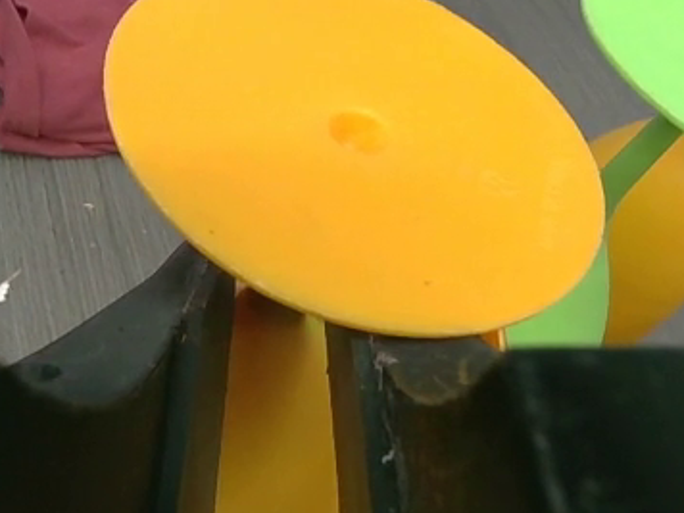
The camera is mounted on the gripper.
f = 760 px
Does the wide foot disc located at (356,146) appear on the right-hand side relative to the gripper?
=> yep
